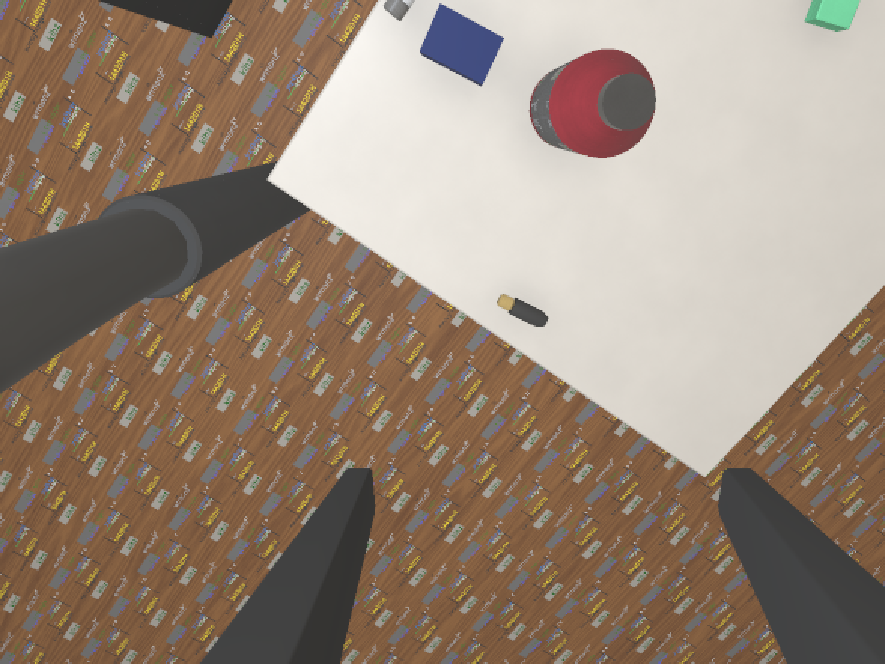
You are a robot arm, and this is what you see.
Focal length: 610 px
the plug along-axis offset from fingertips: 393 millimeters
the block at (461, 45) along-axis offset from fingertips: 383 millimeters
pixel (407, 98) along-axis offset from fingertips: 410 millimeters
